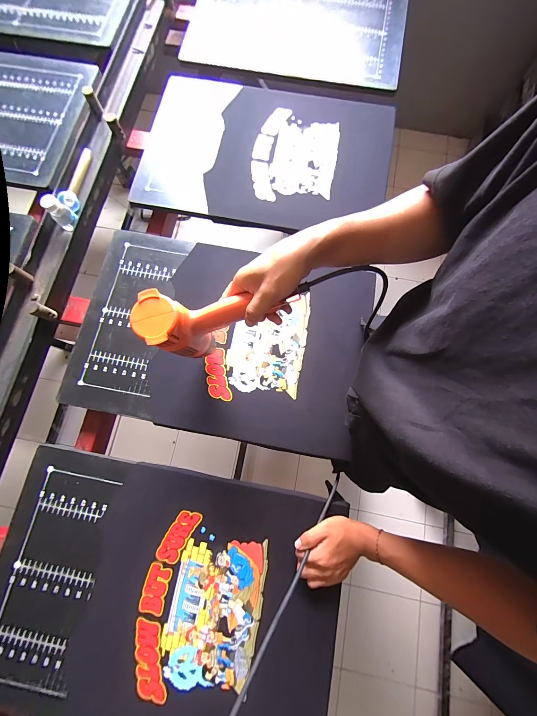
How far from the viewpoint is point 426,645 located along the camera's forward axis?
128.3 centimetres

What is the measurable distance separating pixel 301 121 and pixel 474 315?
0.755 metres

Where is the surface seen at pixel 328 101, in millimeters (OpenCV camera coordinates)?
(160, -692, 728)

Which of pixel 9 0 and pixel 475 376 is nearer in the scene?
pixel 475 376

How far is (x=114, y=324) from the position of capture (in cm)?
57.2

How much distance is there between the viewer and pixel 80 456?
51.2cm

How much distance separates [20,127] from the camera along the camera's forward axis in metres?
0.695

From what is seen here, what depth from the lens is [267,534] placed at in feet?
1.594

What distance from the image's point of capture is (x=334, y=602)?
48.3cm

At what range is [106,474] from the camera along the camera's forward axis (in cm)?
50.4

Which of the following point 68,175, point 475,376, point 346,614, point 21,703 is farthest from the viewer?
point 346,614

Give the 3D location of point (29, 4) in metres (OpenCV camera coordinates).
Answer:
(-0.733, -1.081, 0.818)

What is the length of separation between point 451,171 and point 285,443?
45.8 cm

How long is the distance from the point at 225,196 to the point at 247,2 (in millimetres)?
790

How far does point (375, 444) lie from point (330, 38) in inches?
48.46

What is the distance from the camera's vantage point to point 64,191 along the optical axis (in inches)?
24.29

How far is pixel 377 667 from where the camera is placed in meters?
1.234

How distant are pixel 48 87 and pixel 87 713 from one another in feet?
4.527

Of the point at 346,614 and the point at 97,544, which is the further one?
the point at 346,614

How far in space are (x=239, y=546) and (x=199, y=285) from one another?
520 mm

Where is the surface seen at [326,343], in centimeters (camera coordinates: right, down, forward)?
(12.1, -3.0, 56.5)

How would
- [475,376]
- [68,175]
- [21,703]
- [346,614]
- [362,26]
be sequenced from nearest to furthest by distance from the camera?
[475,376] < [21,703] < [68,175] < [362,26] < [346,614]
